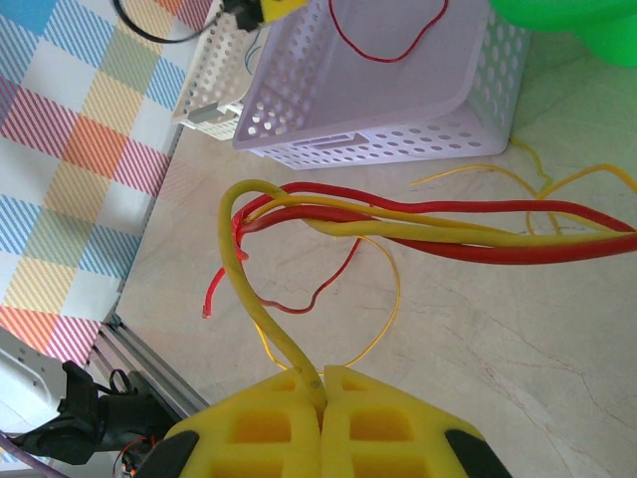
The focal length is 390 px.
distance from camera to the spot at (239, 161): 551 mm.
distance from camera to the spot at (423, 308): 286 mm.
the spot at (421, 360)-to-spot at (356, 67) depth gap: 149 mm.
